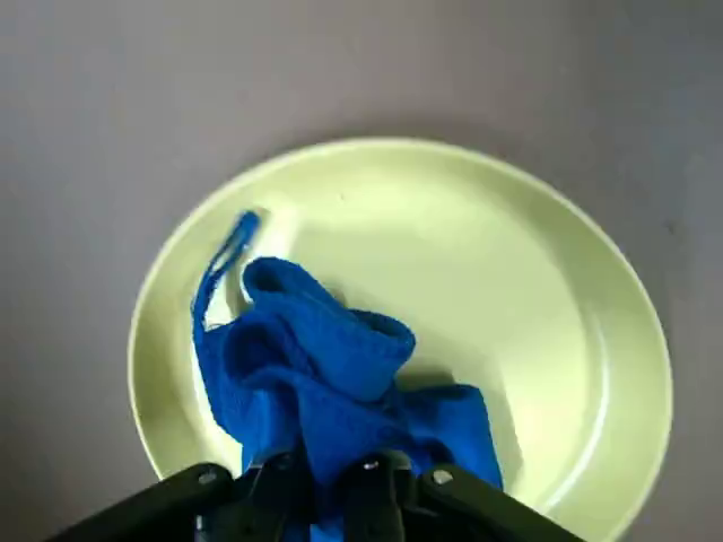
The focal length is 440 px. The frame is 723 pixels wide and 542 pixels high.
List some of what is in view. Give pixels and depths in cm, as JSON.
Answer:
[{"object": "round yellow plate", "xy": [531, 340], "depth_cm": 15.3}, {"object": "blue cloth", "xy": [322, 374], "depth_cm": 12.4}]

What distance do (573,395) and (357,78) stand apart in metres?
0.134

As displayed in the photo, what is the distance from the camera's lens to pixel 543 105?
136mm

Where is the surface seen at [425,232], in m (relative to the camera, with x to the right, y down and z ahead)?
(0.021, -0.014, 0.146)

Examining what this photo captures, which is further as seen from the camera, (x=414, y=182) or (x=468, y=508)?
(x=414, y=182)

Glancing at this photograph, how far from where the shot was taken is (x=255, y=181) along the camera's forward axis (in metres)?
0.135

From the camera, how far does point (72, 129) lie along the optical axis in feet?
0.508

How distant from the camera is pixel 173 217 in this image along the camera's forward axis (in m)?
0.160

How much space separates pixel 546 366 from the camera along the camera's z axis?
156 mm

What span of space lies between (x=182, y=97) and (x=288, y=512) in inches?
5.19

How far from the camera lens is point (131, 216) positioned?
0.162 meters

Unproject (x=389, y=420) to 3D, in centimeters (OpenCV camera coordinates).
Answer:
(0.8, 4.3, 12.8)

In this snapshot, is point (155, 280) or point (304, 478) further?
point (155, 280)

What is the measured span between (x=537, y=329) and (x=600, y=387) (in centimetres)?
3.2

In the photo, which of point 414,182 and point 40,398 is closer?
point 414,182

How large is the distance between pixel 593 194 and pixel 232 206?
0.385 feet

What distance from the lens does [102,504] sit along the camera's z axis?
20.3 centimetres

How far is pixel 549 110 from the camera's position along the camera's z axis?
0.136 m
